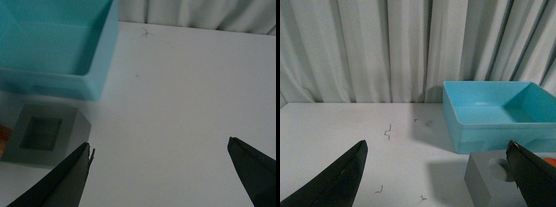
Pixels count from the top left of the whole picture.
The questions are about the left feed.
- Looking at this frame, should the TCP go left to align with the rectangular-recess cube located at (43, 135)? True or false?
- true
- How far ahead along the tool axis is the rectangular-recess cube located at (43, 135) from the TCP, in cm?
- 13.3 cm
